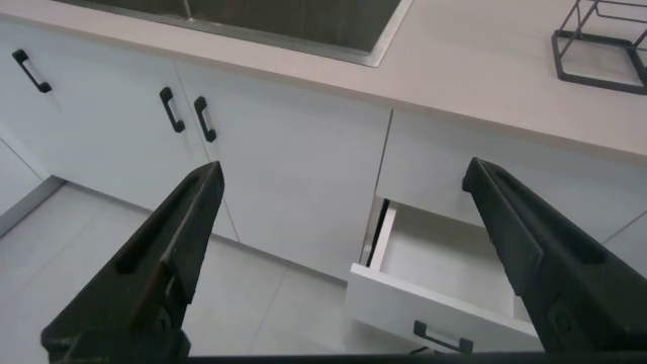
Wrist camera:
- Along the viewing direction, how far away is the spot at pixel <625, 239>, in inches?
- roughly 20.2 inches
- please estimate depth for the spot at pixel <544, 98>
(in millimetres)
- roughly 465 millimetres
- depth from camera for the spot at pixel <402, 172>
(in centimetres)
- roughly 56.0 centimetres
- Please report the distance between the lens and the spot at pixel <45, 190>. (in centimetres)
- roughly 116.9 centimetres
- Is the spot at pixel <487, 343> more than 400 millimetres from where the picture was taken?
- yes
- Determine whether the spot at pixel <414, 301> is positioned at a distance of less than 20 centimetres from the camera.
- no
